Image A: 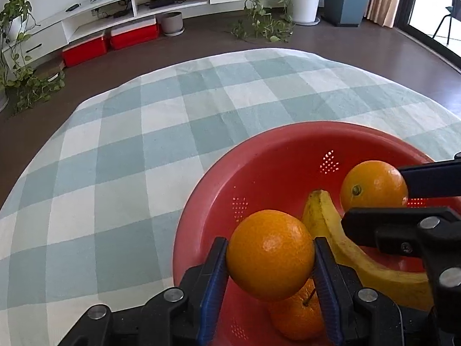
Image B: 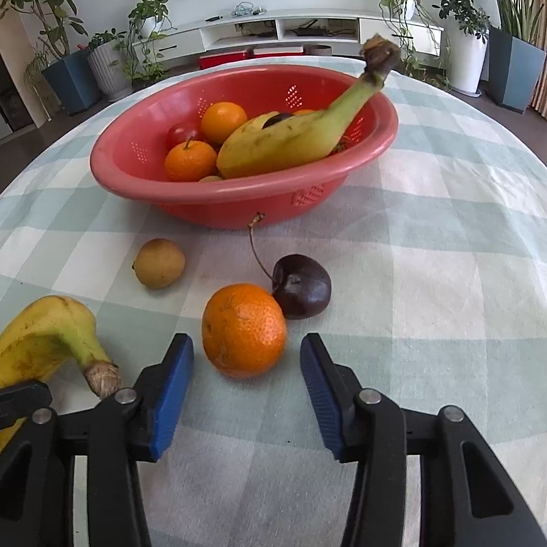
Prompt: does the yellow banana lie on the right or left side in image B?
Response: Left.

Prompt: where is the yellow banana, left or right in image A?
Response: Right.

